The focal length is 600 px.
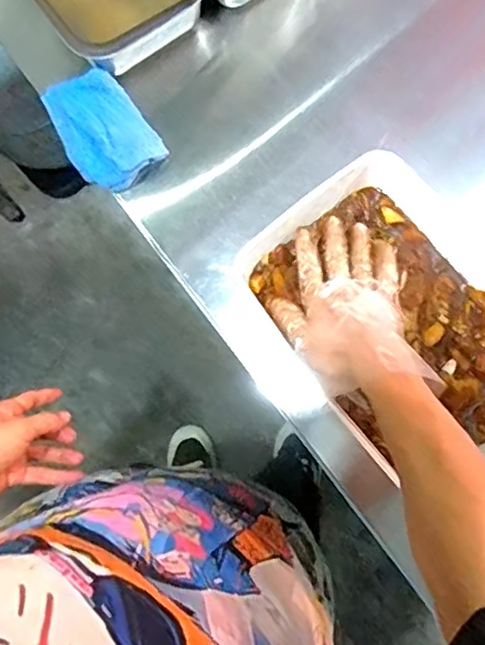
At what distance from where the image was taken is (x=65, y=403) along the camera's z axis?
1.419 metres

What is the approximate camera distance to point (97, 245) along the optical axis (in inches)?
61.74

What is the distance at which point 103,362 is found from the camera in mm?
1448

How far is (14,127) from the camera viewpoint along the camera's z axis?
122.7 centimetres

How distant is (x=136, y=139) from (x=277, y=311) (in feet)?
0.876

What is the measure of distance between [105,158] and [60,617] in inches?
19.58

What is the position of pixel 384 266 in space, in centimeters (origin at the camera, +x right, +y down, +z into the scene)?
(14.6, -5.8, 59.7)

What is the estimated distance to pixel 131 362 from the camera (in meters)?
1.433

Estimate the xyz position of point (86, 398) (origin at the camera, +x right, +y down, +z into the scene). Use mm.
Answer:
(-350, 168, 1417)

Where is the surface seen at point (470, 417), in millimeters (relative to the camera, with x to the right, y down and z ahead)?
(232, 96, 598)

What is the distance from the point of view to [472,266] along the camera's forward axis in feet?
2.104

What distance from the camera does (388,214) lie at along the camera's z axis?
64.5cm

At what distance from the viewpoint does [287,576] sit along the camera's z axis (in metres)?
0.550

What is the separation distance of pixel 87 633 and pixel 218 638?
0.109m

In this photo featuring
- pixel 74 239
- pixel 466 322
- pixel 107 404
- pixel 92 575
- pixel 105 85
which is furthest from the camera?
pixel 74 239

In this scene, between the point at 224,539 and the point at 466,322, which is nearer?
the point at 224,539

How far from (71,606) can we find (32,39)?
1245mm

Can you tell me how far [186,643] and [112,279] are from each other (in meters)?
1.251

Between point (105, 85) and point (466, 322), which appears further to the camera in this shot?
point (105, 85)

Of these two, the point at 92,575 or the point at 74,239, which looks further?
the point at 74,239

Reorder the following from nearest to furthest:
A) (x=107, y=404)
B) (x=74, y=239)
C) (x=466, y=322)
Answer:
(x=466, y=322)
(x=107, y=404)
(x=74, y=239)

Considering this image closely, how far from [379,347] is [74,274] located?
123.1 centimetres

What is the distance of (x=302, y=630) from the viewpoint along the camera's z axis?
1.679 feet
